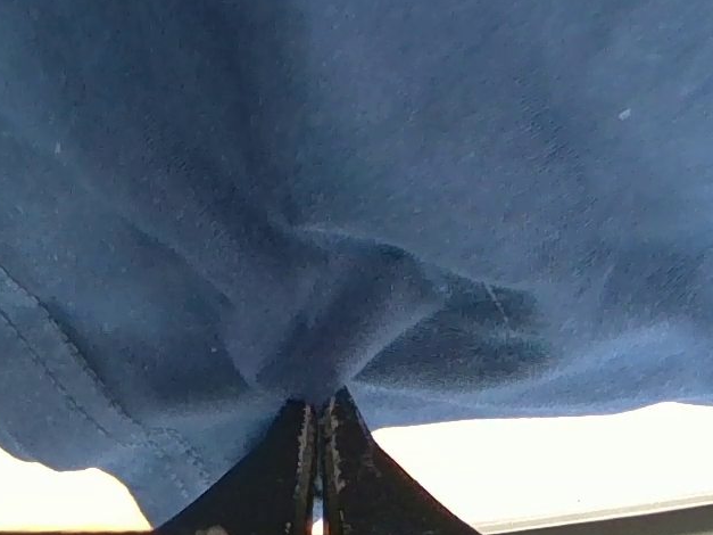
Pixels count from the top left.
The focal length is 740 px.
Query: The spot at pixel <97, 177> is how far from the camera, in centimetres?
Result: Looks like 11.3 centimetres.
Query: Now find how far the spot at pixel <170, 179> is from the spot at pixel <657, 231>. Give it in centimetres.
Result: 8.7 centimetres
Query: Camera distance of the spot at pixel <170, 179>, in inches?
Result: The depth is 4.5 inches.
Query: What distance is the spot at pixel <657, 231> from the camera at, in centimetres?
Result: 13.7 centimetres.
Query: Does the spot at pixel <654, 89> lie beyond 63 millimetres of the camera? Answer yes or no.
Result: yes
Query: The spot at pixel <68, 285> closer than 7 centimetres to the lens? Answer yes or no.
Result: no
